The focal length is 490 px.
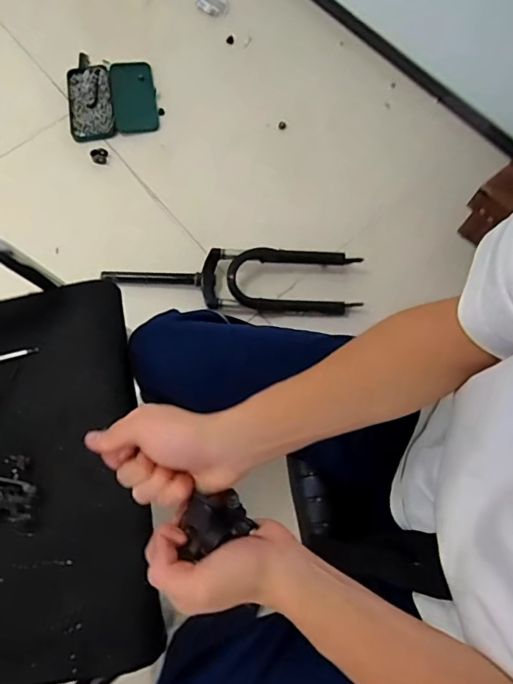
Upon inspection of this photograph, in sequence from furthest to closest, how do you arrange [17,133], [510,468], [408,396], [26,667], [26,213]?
1. [17,133]
2. [26,213]
3. [26,667]
4. [408,396]
5. [510,468]

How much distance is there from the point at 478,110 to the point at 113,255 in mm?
984

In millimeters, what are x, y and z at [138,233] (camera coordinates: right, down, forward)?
(-307, -280, 1215)

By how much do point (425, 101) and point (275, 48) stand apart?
1.542 feet

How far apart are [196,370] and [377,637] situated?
338mm

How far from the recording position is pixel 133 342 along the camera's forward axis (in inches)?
23.97

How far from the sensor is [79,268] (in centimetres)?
119.3

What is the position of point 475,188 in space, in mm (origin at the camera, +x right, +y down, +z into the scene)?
(559, -399, 1273)

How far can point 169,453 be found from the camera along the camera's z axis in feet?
1.22

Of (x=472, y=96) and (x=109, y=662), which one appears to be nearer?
(x=109, y=662)

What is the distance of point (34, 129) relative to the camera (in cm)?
128.9

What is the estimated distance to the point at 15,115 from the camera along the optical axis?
4.194 ft

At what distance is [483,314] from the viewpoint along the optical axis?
37.4 cm

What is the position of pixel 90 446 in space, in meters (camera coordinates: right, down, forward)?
(-0.139, 0.086, 0.401)

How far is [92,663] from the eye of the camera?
547 mm

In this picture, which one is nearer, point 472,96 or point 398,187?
point 472,96

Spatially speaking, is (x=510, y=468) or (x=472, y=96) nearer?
(x=510, y=468)

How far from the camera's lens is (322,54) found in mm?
1384

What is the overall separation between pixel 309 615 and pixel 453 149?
1.27m

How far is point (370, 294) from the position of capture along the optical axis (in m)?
1.16

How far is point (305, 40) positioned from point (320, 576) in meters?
1.47

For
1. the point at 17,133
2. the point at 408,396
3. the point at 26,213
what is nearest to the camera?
the point at 408,396

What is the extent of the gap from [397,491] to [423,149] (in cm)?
109.1
